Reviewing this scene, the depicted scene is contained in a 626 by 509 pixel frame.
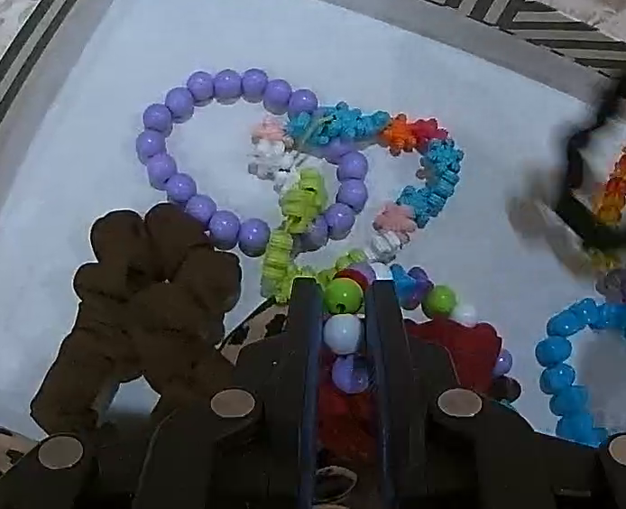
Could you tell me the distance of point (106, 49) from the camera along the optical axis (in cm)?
17.9

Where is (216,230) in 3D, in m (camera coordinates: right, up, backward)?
(-0.028, 0.007, -0.160)

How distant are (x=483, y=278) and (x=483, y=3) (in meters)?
0.096

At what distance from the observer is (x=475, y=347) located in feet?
0.491

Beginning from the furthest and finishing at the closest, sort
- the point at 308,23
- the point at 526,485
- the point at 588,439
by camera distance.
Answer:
the point at 308,23, the point at 588,439, the point at 526,485

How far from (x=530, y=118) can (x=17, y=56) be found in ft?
0.589

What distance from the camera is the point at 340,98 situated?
0.609 ft

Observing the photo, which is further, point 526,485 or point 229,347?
point 229,347

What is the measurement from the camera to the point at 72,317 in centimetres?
15.6

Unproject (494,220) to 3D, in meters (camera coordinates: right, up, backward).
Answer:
(0.061, 0.010, -0.182)

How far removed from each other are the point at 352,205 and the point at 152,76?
81 millimetres

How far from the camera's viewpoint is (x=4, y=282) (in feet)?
0.510

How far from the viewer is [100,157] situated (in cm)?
16.9

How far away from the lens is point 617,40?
0.169 m

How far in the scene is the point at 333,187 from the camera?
177 mm

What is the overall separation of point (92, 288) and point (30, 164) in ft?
0.187

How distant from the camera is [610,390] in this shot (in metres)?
0.172

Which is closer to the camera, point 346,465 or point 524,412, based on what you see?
point 346,465

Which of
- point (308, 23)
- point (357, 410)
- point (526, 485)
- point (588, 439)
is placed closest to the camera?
point (526, 485)

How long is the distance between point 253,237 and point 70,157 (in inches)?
2.63

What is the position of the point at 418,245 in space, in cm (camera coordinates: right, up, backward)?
(3.3, 0.2, -17.6)

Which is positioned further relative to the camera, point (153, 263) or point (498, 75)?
point (498, 75)

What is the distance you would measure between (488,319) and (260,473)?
117mm
